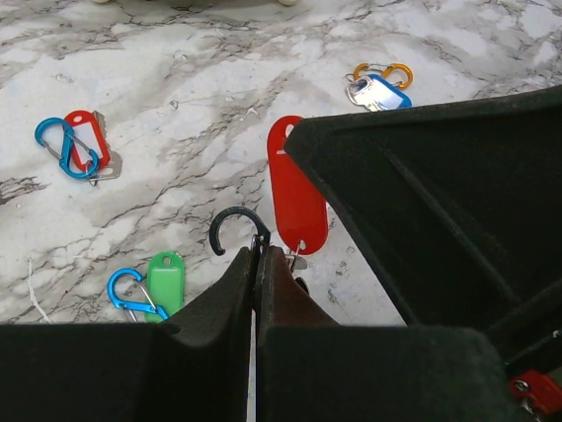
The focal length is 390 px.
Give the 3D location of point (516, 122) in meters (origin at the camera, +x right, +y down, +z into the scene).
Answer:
(0.051, -0.019, 0.083)

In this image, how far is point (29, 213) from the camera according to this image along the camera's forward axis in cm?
23.8

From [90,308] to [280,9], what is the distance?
0.918ft

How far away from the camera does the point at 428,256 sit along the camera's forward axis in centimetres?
10.1

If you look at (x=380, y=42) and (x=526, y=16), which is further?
(x=526, y=16)

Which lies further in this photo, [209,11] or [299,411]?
[209,11]

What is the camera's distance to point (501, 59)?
368 millimetres

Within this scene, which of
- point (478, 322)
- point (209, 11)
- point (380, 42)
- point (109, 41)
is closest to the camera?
point (478, 322)

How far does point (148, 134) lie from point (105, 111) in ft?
0.116

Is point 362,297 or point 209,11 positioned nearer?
point 362,297

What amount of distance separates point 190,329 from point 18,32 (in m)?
0.310

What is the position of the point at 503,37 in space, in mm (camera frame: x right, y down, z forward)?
(220, -172, 380)

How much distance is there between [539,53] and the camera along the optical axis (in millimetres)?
382

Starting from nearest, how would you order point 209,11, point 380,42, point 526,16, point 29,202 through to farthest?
point 29,202 < point 209,11 < point 380,42 < point 526,16

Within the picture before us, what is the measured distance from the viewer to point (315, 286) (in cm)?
26.0

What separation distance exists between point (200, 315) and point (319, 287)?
0.186m

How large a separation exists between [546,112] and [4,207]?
0.277 metres

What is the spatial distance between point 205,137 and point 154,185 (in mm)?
51

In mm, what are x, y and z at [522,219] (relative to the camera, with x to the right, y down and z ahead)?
(54, 2, 86)

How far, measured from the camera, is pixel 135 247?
0.803 feet

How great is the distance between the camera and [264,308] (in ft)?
0.283

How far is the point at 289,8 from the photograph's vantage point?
0.337 meters

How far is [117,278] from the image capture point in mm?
234
